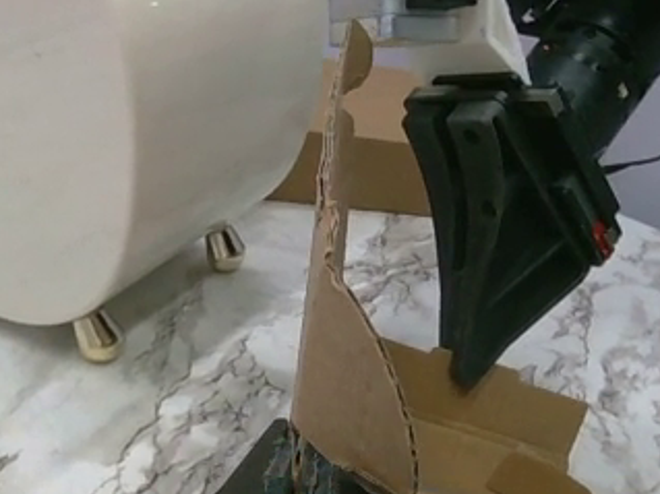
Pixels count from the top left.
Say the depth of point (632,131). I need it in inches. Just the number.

30.1

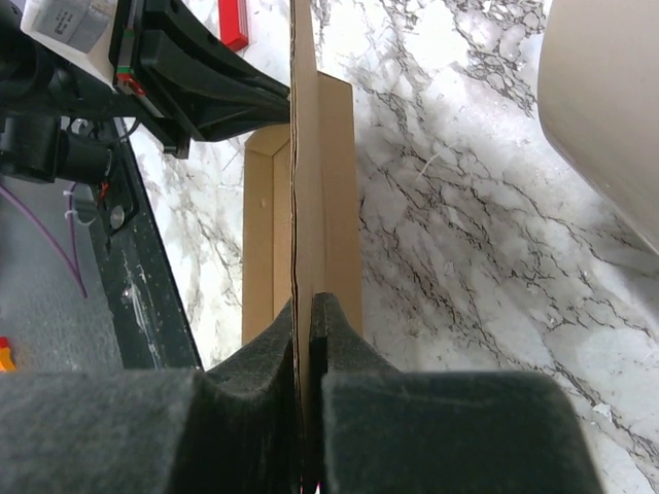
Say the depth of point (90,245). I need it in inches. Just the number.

22.3

